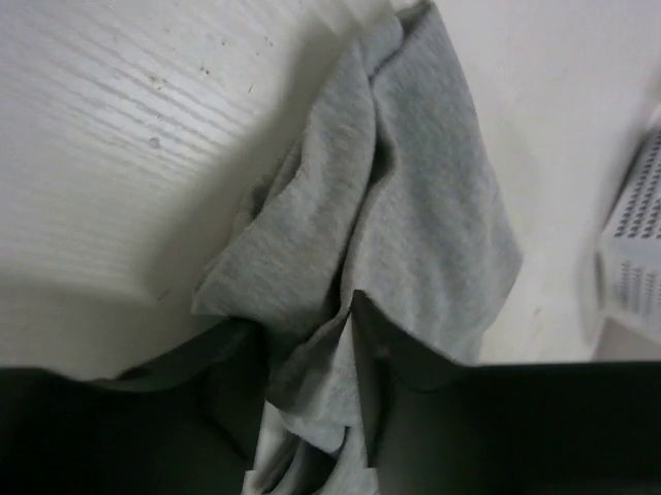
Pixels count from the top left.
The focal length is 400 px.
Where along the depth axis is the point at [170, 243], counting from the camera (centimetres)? Around 12.0 cm.
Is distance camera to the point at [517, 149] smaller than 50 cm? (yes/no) Yes.
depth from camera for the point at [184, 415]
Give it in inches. Estimated at 2.2 in.
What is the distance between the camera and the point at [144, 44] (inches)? Depth: 4.0 in.
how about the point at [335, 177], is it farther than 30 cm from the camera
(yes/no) No.
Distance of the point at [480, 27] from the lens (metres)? The depth is 0.207 m.
